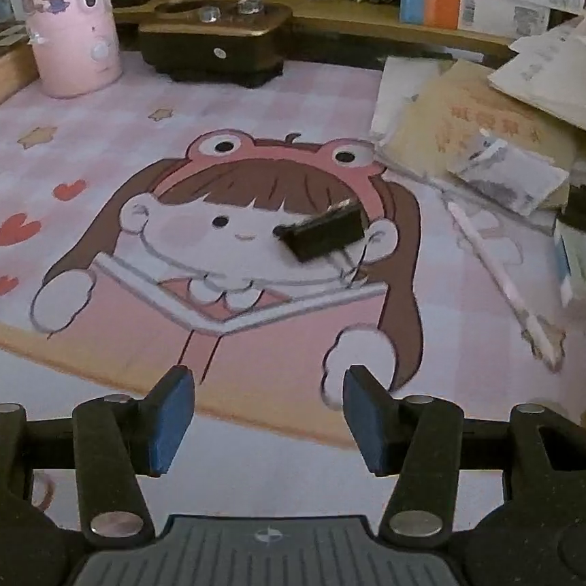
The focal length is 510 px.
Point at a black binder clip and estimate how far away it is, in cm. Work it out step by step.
Position in the image: (323, 228)
Opposite edges: (286, 247), (367, 216)
Size in pixels = √((367 − 286)² + (247 − 216)²) = 87 px
Actual size ≈ 4.7 cm
Depth = focal length × actual size / size in pixels = 510 × 4.7 / 87 = 27.6 cm
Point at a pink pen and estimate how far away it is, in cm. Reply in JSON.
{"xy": [502, 276], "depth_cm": 25.2}
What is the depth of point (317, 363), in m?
0.225
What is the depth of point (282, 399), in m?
0.213
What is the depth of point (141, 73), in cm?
47.1
